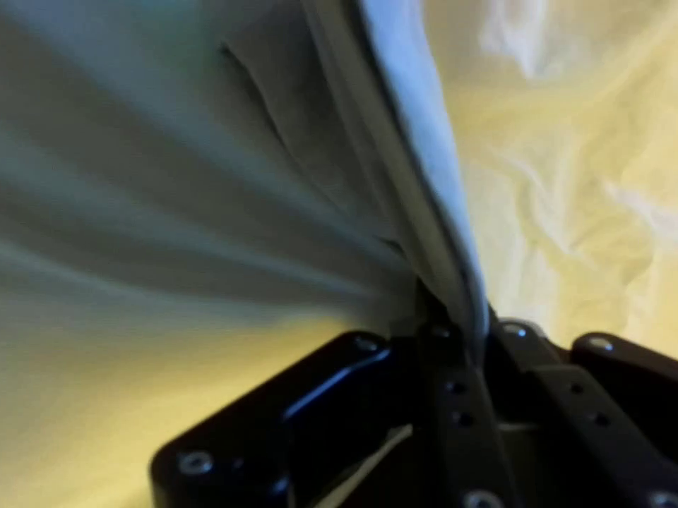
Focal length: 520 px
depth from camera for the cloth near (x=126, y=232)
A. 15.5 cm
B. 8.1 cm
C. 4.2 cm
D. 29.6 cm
A
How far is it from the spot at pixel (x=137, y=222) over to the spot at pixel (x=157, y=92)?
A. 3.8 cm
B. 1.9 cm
A
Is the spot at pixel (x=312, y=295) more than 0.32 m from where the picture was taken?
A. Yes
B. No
B
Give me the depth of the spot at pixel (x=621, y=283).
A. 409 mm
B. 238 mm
B
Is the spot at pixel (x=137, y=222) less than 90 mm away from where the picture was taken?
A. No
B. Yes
A
